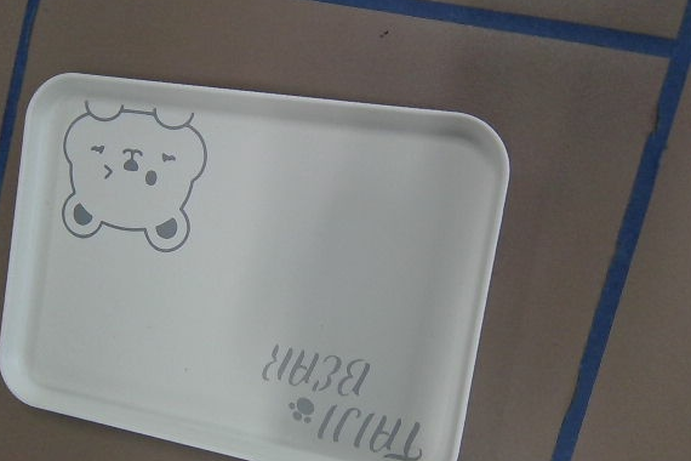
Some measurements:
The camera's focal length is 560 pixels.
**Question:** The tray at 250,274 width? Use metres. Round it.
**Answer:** 0.31 metres

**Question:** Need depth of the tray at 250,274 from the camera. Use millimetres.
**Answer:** 352 millimetres

